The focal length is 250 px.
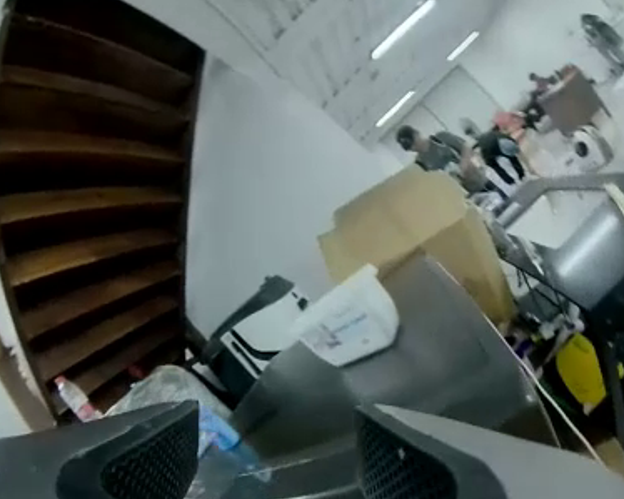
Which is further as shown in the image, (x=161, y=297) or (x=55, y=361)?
(x=161, y=297)

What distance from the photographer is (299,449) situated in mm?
241

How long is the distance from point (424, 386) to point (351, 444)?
3.51 inches

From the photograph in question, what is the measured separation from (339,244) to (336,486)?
34.48 inches

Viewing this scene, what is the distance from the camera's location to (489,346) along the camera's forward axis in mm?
189

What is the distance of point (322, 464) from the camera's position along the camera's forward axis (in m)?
0.194

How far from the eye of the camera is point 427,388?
0.665 feet

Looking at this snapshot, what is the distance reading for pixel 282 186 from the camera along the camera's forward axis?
161.4 centimetres

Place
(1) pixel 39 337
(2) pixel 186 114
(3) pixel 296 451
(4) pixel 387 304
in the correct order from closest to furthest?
(3) pixel 296 451
(4) pixel 387 304
(1) pixel 39 337
(2) pixel 186 114

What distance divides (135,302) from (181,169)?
99.0 centimetres

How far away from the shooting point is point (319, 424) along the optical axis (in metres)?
0.267

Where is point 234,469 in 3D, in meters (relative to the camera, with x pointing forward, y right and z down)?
(0.276, -0.104, 0.325)

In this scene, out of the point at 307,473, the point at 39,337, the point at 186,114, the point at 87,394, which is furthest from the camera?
the point at 186,114

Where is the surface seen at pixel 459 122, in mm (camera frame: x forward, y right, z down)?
(5354, 3451, -2958)

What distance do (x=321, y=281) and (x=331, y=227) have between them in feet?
1.143

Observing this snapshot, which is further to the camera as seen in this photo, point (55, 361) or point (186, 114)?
point (186, 114)

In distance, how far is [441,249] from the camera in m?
0.805

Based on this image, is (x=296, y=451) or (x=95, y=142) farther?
(x=95, y=142)

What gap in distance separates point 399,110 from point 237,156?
5.186 meters

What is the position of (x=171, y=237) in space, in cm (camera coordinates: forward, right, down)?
(157.6, -96.9, -10.1)

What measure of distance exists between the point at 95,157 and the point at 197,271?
1.044 metres

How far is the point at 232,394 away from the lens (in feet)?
4.131

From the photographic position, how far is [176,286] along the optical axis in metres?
1.741
